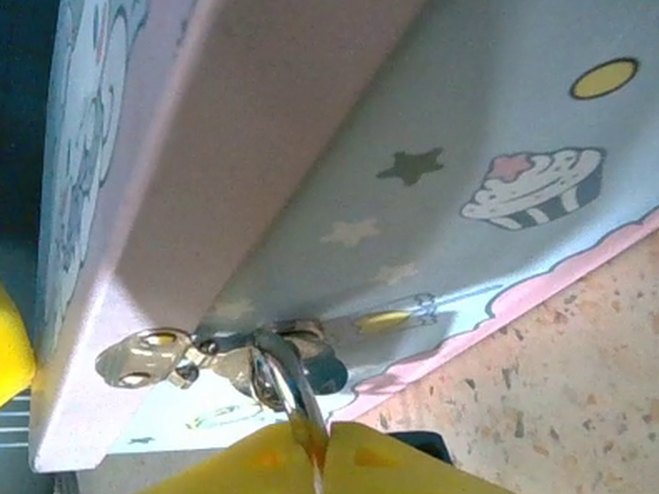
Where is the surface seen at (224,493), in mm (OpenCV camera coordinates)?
(-12, 27, 73)

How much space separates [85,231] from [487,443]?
3.24 inches

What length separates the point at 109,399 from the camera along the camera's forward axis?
4.44 inches

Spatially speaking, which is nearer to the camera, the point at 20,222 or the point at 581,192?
the point at 581,192

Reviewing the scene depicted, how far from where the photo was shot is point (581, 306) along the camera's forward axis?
0.11 metres

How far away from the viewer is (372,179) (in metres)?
0.07

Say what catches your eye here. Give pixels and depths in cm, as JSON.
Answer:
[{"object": "tiny dark padlock", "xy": [326, 366], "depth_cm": 10.5}, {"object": "thin metal key", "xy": [299, 408], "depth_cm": 8.9}]

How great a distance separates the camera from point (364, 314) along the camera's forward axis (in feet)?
0.33

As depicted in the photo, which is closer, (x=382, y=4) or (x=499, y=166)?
(x=382, y=4)

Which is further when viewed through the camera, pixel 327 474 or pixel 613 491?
pixel 613 491

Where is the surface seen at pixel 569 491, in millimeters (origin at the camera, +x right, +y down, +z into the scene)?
(38, 39, 107)

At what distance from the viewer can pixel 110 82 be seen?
76 mm

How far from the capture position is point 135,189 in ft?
0.20

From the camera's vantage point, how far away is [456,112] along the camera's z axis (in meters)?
0.06

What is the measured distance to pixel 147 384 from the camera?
0.10 metres

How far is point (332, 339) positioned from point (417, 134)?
0.173 ft

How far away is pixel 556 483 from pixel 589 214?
49mm

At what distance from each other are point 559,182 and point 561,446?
2.04 inches
